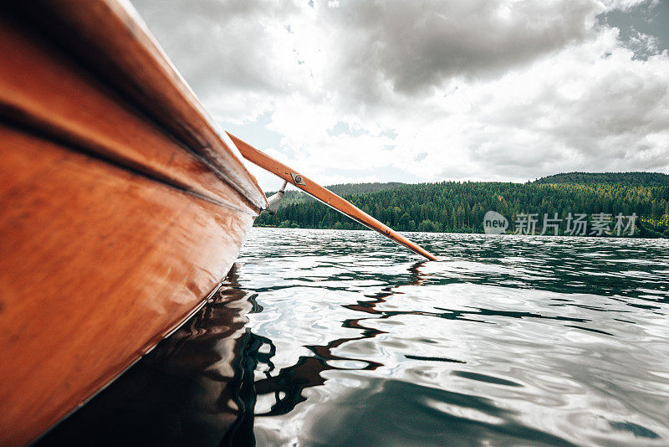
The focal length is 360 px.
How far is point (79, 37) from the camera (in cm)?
169.1
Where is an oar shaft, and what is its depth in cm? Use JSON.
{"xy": [324, 194], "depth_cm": 206.0}
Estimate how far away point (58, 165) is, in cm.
169.6
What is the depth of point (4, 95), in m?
1.683
